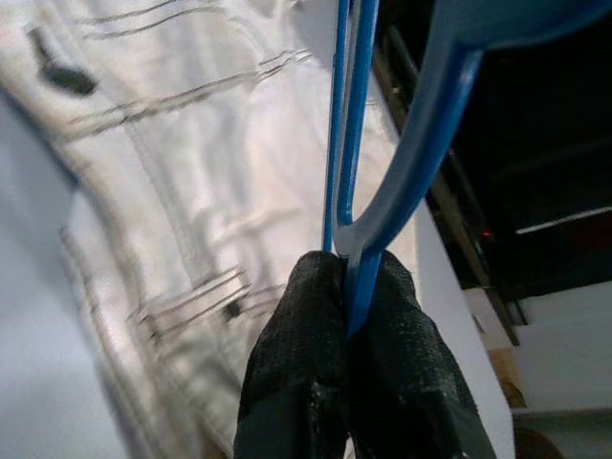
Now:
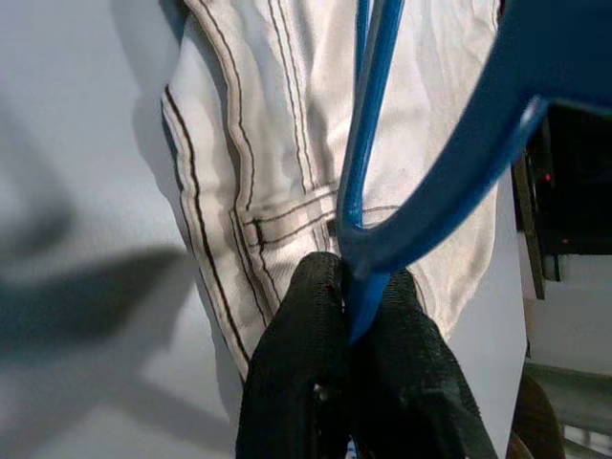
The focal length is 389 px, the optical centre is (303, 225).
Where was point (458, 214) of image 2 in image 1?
on the gripper
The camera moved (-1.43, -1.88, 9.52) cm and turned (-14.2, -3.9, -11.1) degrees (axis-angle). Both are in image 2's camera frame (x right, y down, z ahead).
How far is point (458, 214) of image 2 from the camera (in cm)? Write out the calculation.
Match in image 1: it moves with the camera, so can't triangulate
Depth ≈ 6.5 cm
